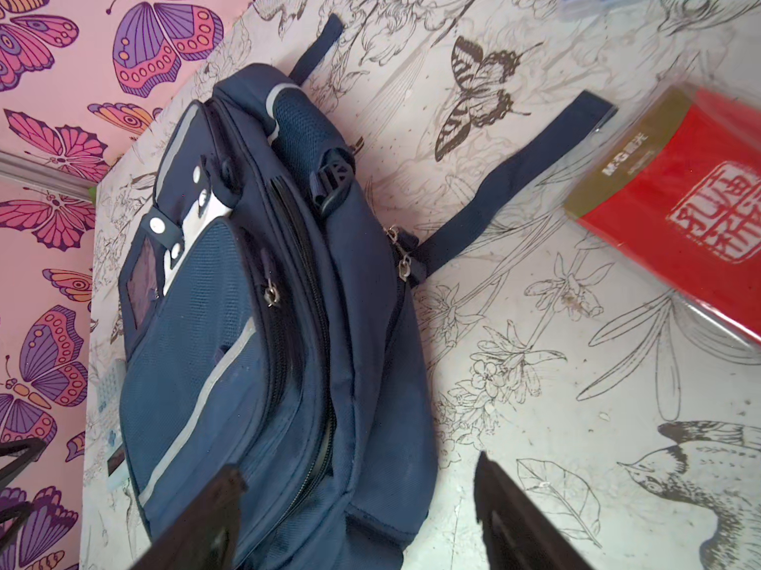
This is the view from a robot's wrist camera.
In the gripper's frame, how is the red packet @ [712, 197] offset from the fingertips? Right by 17.5 centimeters, up by 5.2 centimeters and forward by 10.1 centimeters
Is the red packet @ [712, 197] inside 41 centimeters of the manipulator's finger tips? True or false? True
